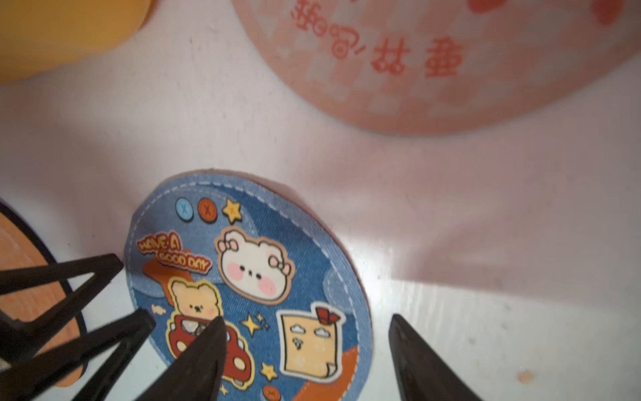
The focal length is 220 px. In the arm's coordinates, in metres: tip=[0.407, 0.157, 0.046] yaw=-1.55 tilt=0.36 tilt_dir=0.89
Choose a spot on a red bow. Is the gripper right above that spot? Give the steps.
Red bow: pixel (328, 318)
Where the gripper would land: (328, 285)
Error right in the picture ≈ 0.001 m
Error up in the picture ≈ -0.020 m
Picture right, in the arm's axes = (cos(yaw), sin(yaw)) = (cos(-1.55), sin(-1.55)) = (0.021, -1.000)
Picture up, in the arm's axes = (-sin(yaw), cos(yaw)) = (1.000, 0.021)
Move = error right × picture right + error up × picture up = 0.001 × (0.021, -1.000) + (-0.020) × (1.000, 0.021) = (-0.020, -0.001) m
New position = tip + move = (0.407, 0.157) + (-0.020, -0.001) = (0.387, 0.156) m
Distance to move = √((-0.020)² + (-0.001)²) = 0.02002 m
Lined up (within 0.02 m)? 0.02002 ≥ 0.02, so no
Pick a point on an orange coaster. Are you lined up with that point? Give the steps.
Orange coaster: pixel (410, 67)
Where the gripper would land: (328, 285)
Error right in the picture ≈ 0.032 m
Error up in the picture ≈ 0.098 m
Picture right, in the arm's axes = (cos(yaw), sin(yaw)) = (cos(-1.55), sin(-1.55)) = (0.021, -1.000)
Picture up, in the arm's axes = (-sin(yaw), cos(yaw)) = (1.000, 0.021)
Move = error right × picture right + error up × picture up = 0.032 × (0.021, -1.000) + 0.098 × (1.000, 0.021) = (0.099, -0.030) m
New position = tip + move = (0.407, 0.157) + (0.099, -0.030) = (0.506, 0.127) m
Distance to move = √(0.099² + (-0.030)²) = 0.103 m
Lined up (within 0.02 m)? 0.103 ≥ 0.02, so no
